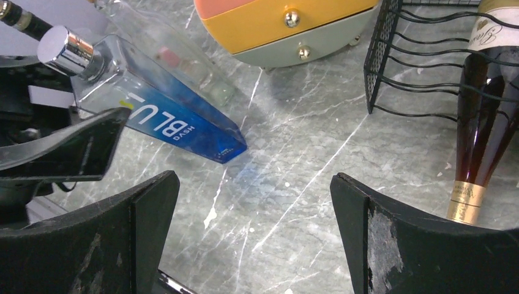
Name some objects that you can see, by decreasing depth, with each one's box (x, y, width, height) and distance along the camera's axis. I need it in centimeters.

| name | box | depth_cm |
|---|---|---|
| clear glass bottle | [88, 0, 148, 107] | 34.1 |
| dark wine bottle | [447, 0, 72, 225] | 30.6 |

